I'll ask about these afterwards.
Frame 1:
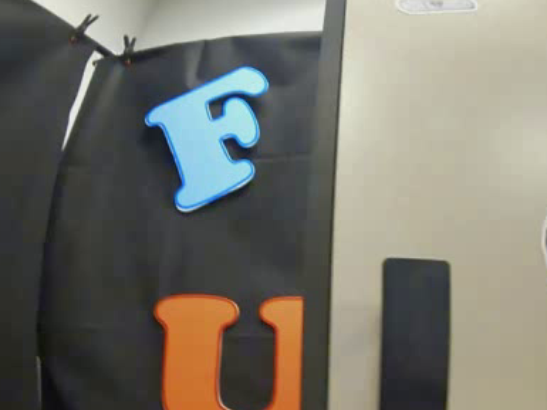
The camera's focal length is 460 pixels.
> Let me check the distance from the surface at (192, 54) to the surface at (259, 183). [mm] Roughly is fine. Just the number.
453
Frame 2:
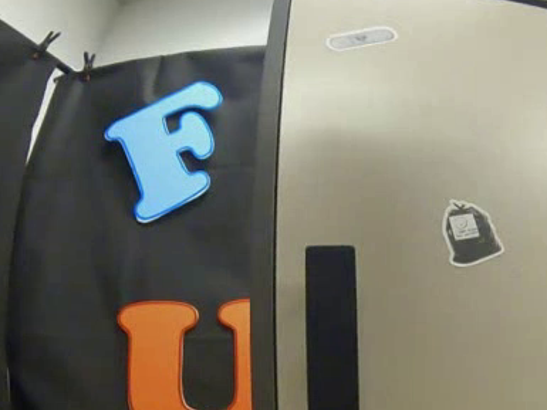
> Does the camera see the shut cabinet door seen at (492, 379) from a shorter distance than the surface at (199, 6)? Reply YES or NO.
YES
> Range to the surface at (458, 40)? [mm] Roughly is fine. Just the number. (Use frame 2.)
363
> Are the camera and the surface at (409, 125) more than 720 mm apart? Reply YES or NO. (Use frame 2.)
NO
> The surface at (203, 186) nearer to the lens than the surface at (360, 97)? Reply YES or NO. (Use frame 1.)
NO
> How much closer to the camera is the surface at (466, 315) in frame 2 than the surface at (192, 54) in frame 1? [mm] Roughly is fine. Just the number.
771
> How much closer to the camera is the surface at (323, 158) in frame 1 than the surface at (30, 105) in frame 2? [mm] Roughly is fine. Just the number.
667
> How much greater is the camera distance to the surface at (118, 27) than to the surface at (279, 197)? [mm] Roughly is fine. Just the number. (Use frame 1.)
295
